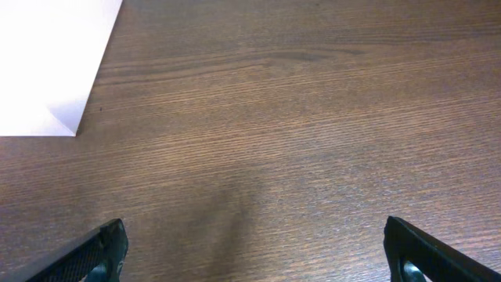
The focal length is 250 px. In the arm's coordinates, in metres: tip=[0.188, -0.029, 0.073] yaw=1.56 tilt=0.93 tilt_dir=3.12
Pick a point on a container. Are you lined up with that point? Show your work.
Container: pixel (47, 63)
Where the gripper would land, going straight down: (246, 253)
Error right in the picture ≈ -0.147 m
Error up in the picture ≈ 0.119 m
Picture right, in the arm's axes = (cos(yaw), sin(yaw)) = (cos(1.56), sin(1.56)) = (0.011, 1.000)
Picture up, in the arm's axes = (-sin(yaw), cos(yaw)) = (-1.000, 0.011)
Move = error right × picture right + error up × picture up = -0.147 × (0.011, 1.000) + 0.119 × (-1.000, 0.011) = (-0.121, -0.146) m
Goal = tip + move = (0.188, -0.029) + (-0.121, -0.146) = (0.067, -0.175) m
Length of the move = √((-0.121)² + (-0.146)²) = 0.190 m
Lined up (within 0.02 m)? 0.190 ≥ 0.02, so no
